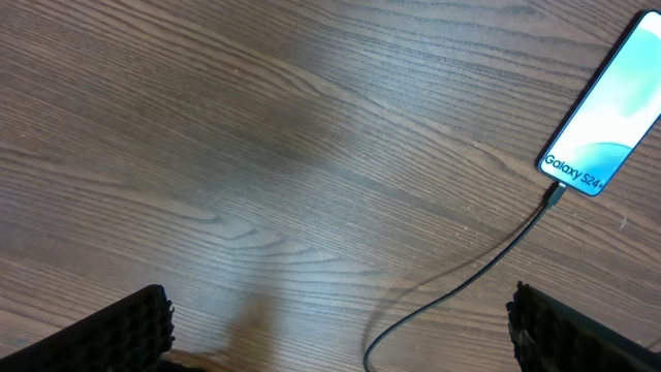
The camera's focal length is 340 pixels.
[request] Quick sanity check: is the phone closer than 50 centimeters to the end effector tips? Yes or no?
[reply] Yes
